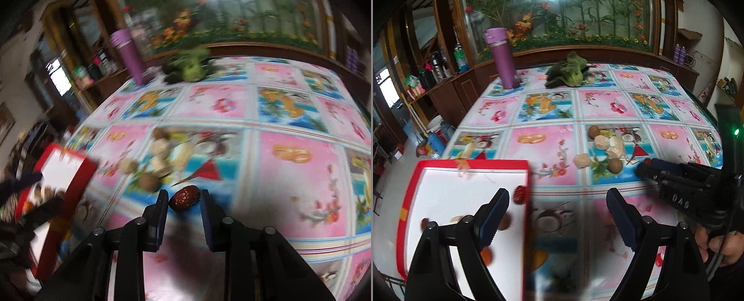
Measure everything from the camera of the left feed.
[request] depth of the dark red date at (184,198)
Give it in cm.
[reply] approximately 11.4 centimetres
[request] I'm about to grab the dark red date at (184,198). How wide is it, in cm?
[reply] approximately 1.8 centimetres
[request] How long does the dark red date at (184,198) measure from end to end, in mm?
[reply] approximately 30 millimetres
